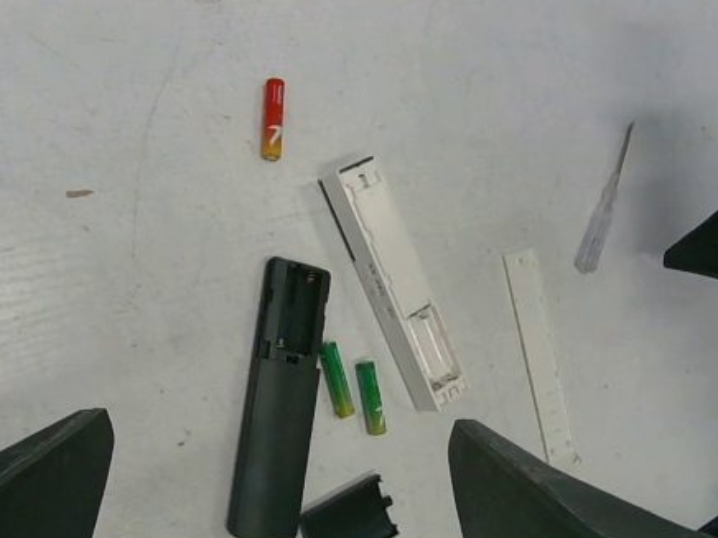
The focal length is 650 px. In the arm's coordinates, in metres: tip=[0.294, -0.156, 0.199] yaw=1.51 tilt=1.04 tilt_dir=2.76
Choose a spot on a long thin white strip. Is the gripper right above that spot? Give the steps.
Long thin white strip: at (521, 265)
Where the gripper would land: (110, 413)
Gap right in the picture ≈ 0.269 m
Gap up in the picture ≈ 0.101 m
Picture right, in the arm's axes = (cos(yaw), sin(yaw)) = (cos(1.51), sin(1.51)) = (0.061, 0.998)
Picture up, in the arm's axes = (-sin(yaw), cos(yaw)) = (-0.998, 0.061)
Move = gap right × picture right + gap up × picture up = 0.269 × (0.061, 0.998) + 0.101 × (-0.998, 0.061) = (-0.084, 0.275) m
Goal = tip + move = (0.294, -0.156) + (-0.084, 0.275) = (0.210, 0.119) m
Length of the move = √((-0.084)² + 0.275²) = 0.288 m
Lined up (within 0.02 m)? 0.288 ≥ 0.02, so no
